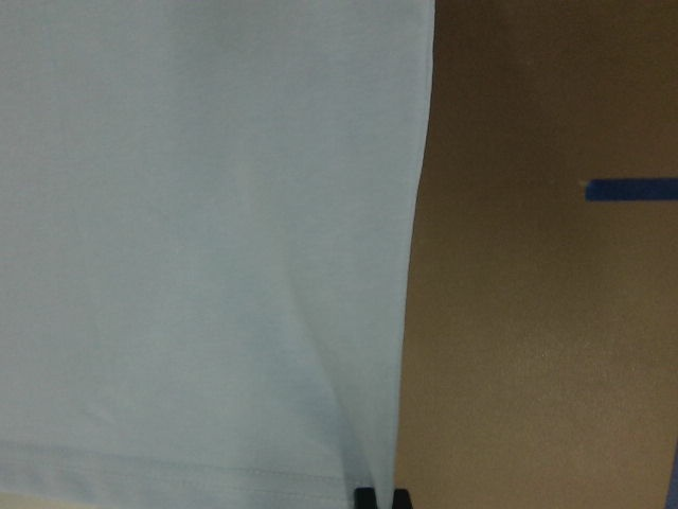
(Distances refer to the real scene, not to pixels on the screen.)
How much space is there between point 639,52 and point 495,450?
19.7cm

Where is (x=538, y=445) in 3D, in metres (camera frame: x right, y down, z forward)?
(0.101, 0.099, 0.250)

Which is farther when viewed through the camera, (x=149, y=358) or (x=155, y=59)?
(x=149, y=358)

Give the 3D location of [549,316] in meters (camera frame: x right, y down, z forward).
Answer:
(0.099, 0.030, 0.232)

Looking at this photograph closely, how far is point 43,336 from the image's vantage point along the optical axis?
274 millimetres

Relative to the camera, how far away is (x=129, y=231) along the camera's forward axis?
258mm

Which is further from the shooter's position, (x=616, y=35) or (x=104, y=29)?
(x=104, y=29)

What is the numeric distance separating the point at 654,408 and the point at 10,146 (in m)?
0.35

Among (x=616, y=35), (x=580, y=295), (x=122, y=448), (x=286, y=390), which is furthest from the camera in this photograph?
(x=122, y=448)

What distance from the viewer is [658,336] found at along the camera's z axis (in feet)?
0.74

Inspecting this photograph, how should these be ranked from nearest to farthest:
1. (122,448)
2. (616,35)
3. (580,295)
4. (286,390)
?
(616,35), (580,295), (286,390), (122,448)

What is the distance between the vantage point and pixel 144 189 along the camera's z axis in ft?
0.83

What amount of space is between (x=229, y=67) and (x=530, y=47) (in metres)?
0.14

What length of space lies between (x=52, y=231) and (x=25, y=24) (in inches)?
4.14

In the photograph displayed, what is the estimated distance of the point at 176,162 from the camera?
0.25m

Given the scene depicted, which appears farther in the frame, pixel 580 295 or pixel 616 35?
pixel 580 295

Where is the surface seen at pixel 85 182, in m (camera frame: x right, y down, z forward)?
(-0.134, -0.037, 0.258)

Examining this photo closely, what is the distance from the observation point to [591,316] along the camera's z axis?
22.8 centimetres

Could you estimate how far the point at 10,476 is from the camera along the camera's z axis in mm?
281

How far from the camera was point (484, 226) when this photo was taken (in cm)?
22.7

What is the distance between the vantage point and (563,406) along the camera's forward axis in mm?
242

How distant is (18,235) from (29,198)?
0.02 m

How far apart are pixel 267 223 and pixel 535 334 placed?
0.14 m
